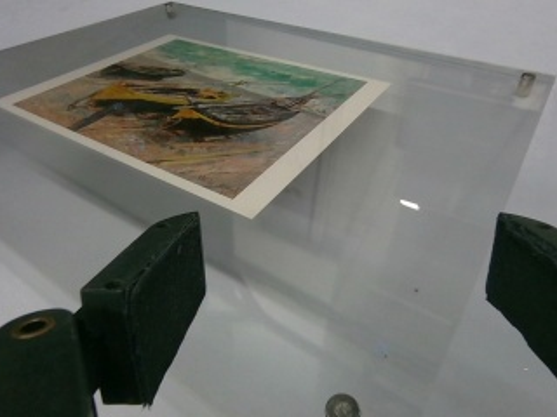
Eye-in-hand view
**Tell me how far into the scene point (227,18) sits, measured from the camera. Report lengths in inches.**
It's roughly 13.4 in from the lens.

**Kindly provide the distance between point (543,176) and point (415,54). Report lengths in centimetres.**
They're about 12.5 cm apart.

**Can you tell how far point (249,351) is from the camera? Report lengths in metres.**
Its depth is about 0.160 m.

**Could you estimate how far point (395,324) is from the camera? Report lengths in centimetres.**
Maybe 15.3 cm.

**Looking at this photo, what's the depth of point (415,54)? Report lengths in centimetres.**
25.5 cm or so.

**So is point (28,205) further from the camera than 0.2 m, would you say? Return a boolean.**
true

